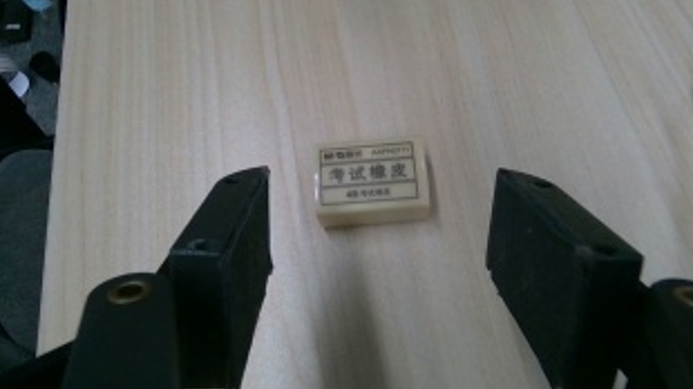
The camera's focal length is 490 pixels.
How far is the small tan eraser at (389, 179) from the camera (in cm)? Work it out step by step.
True size ≈ 3.2 cm
Endpoints: (317, 186), (428, 176)
Size in the image = sqrt((428 - 317)^2 + (186 - 176)^2) = 111 px
Distance = focal length * true size / size in the image = 490 * 3.2 / 111 = 14.1 cm
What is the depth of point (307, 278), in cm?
14.2
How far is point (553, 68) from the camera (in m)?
0.16
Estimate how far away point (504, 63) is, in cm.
16.2
